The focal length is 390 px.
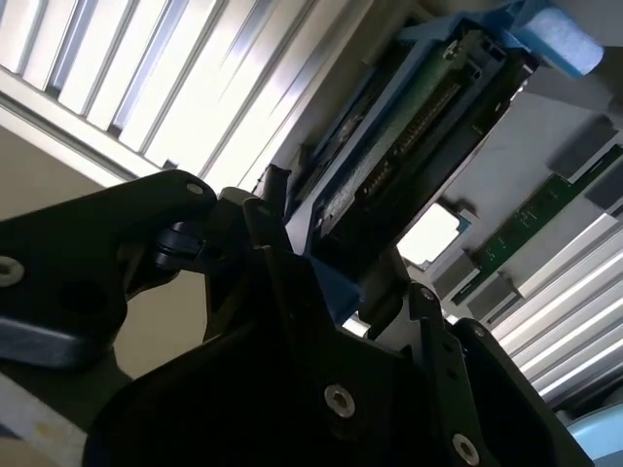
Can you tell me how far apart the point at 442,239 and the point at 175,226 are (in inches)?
7.93

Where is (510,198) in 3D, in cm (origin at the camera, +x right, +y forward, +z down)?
(13.1, 25.1, -2.1)

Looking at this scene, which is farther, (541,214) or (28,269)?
(541,214)

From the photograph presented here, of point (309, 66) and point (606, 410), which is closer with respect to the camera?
point (309, 66)

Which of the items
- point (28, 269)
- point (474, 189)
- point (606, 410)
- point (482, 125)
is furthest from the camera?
point (606, 410)

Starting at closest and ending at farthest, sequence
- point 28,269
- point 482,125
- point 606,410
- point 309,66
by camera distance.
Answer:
point 28,269, point 482,125, point 309,66, point 606,410

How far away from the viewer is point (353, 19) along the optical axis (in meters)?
0.21

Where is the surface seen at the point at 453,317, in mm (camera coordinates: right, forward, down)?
(111, 297, 66)

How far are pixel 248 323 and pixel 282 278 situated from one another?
0.49 inches

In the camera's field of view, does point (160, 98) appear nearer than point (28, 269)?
No

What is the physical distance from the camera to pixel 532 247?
26.8 cm

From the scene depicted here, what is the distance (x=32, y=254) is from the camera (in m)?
0.07

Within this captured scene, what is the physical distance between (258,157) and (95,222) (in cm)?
17.9

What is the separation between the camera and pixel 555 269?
0.29 m

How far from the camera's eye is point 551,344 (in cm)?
32.4

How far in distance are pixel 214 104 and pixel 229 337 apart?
194 mm

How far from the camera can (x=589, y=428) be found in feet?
1.04

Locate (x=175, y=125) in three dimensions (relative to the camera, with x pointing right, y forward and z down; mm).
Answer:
(-86, 246, -68)

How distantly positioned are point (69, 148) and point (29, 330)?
0.24 meters

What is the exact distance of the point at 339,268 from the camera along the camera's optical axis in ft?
0.36

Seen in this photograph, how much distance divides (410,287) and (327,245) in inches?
1.33

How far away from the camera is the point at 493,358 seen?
0.10 metres

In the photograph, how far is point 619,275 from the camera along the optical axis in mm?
287
